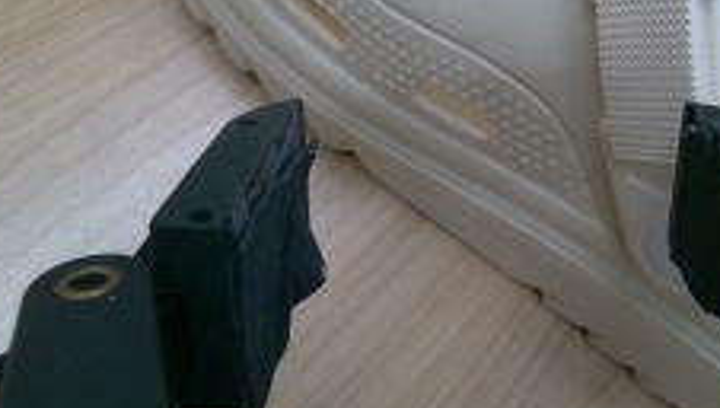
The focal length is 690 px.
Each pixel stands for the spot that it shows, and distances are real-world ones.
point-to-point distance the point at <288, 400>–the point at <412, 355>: 3.0 cm
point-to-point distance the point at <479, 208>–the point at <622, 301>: 3.8 cm
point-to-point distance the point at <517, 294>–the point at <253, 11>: 9.5 cm
